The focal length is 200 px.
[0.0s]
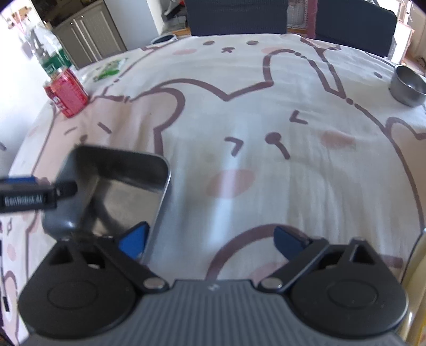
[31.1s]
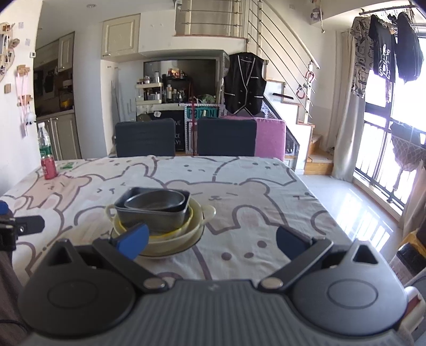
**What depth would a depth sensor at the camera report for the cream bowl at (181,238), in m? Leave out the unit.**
0.322

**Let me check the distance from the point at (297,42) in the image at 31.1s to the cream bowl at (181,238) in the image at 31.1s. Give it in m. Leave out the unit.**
2.563

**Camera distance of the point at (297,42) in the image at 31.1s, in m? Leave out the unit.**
1.814

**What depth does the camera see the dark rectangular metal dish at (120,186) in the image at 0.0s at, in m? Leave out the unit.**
0.192

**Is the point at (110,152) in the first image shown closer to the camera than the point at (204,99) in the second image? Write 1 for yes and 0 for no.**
1

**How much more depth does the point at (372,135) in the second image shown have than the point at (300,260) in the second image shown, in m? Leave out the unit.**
1.991

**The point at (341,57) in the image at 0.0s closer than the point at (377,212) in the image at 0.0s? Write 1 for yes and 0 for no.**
0

